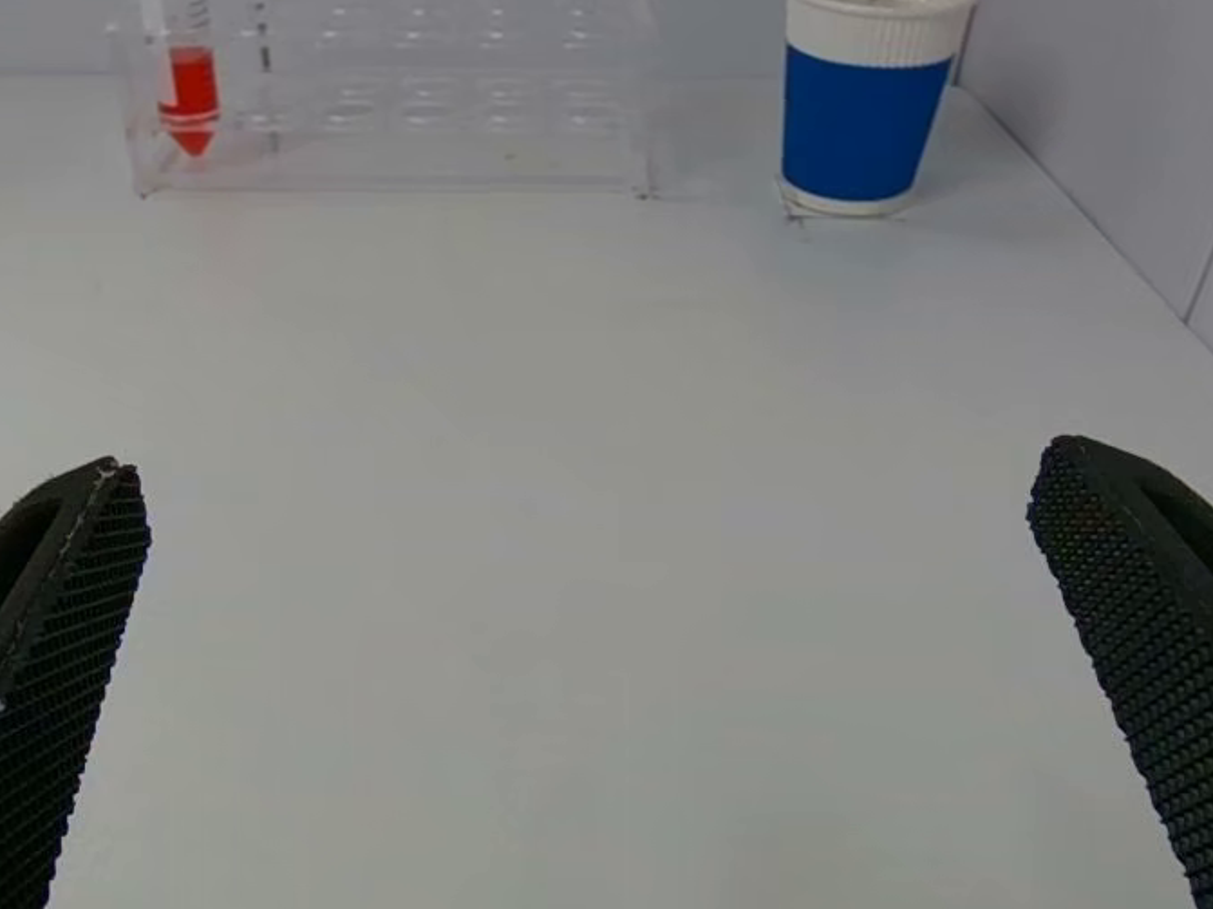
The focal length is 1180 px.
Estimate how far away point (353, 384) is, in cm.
40.7
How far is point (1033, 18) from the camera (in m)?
0.58
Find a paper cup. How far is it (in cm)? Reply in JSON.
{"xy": [879, 15], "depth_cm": 45.9}
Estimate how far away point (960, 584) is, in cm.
32.4
